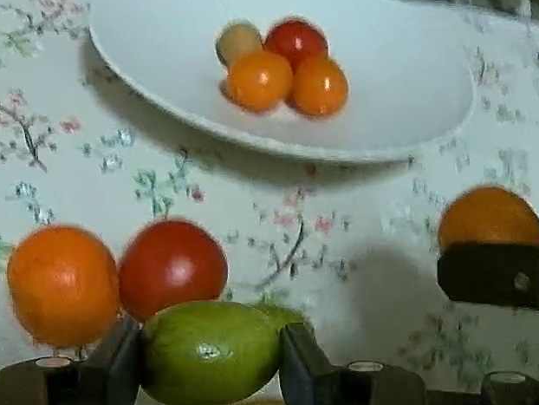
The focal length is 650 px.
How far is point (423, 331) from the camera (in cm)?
25.3
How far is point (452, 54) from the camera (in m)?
0.361
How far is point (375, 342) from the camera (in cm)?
24.6
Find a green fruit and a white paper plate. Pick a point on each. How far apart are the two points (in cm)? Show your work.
Green fruit: pixel (205, 355), depth ≈ 13.7 cm
White paper plate: pixel (157, 22), depth ≈ 36.3 cm
Offset in the image plane ≈ 13.3 cm
Depth offset = 36.3 − 13.7 = 22.6 cm
Total distance = √(offset in the image plane² + depth offset²) = √(13.3² + 22.6²) = 26.2 cm
